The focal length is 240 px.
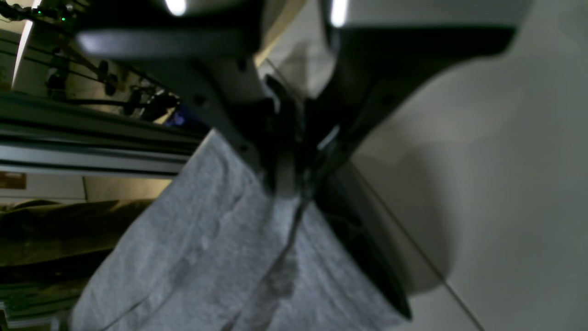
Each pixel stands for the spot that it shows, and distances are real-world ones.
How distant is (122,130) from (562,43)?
400 mm

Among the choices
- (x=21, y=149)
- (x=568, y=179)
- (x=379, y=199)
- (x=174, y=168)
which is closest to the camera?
(x=568, y=179)

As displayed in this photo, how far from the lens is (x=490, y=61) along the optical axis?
113 millimetres

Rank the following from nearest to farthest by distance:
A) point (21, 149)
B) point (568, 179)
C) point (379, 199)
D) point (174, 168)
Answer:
point (568, 179)
point (379, 199)
point (21, 149)
point (174, 168)

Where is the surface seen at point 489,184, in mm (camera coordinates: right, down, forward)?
(86, 9, 108)

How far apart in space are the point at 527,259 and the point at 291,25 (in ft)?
0.643

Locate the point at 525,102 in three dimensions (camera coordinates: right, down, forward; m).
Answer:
(0.098, -0.026, 0.104)

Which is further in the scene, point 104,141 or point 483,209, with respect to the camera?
point 104,141

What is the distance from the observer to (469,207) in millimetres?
111

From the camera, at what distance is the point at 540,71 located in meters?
0.102

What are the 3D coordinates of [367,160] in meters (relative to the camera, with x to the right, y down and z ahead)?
(0.044, -0.002, 0.140)

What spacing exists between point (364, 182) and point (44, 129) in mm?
317

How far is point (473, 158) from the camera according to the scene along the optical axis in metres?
0.112

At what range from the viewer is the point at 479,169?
0.111 meters

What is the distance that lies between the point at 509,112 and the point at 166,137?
374 millimetres

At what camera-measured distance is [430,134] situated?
0.405ft

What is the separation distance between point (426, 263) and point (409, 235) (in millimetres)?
13

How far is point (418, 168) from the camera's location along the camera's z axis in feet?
0.410

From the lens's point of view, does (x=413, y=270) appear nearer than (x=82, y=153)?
Yes

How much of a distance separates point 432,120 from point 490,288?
0.078 meters

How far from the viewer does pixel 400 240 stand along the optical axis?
12.5 cm

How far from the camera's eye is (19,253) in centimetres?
61.8

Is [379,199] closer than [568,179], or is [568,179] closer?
[568,179]
